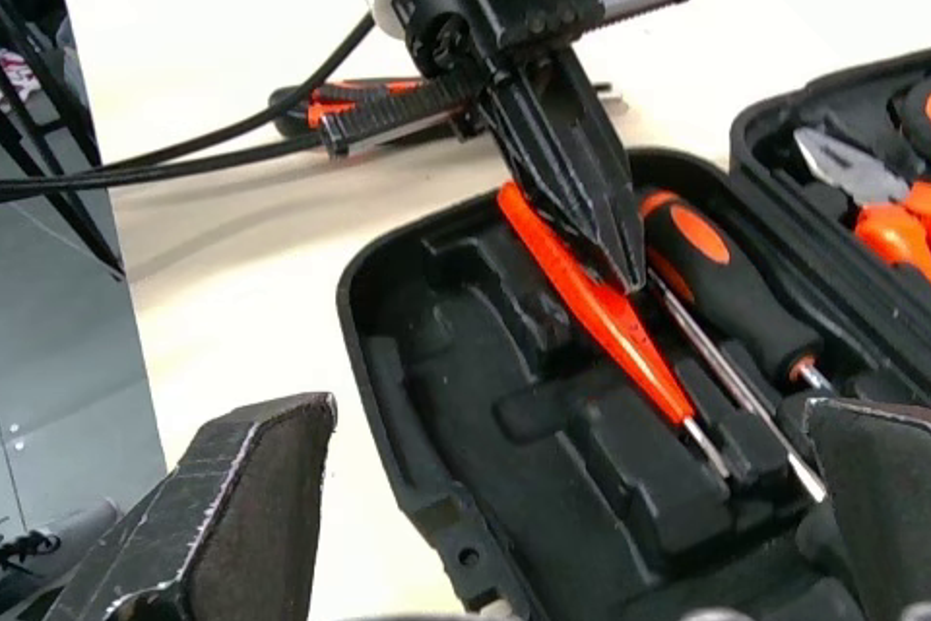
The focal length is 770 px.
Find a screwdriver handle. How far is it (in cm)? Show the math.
Position in the image: (708, 272)
Opposite edges: (698, 311), (749, 260)
Span in the image = √((749 − 698)² + (311 − 260)²) = 72 px
True span ≈ 2.3 cm
Distance from the camera = focal length × true span / span in the image = 770 × 2.3 / 72 = 24.6 cm
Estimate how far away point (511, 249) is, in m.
0.252
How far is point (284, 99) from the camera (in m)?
0.324
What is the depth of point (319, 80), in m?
0.323
